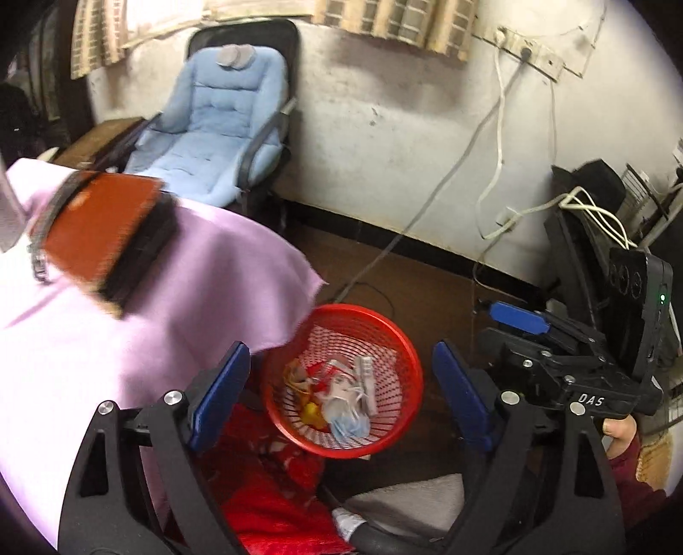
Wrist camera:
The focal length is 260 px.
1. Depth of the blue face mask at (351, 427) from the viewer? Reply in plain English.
32.8 centimeters, roughly.
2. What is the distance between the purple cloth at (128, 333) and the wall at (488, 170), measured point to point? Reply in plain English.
Roughly 97.4 centimeters in a straight line.
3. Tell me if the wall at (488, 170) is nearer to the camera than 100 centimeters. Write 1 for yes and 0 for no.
1
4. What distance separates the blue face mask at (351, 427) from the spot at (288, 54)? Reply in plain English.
Close to 93.8 centimeters.
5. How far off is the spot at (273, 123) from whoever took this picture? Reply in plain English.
That's 59.0 centimeters.
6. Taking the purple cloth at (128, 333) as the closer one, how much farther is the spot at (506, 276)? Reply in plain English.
Around 98.0 centimeters, I think.
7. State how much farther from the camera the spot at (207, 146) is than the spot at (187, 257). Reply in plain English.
I'd say 56.8 centimeters.
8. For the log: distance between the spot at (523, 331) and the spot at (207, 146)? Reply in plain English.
About 93.2 centimeters apart.
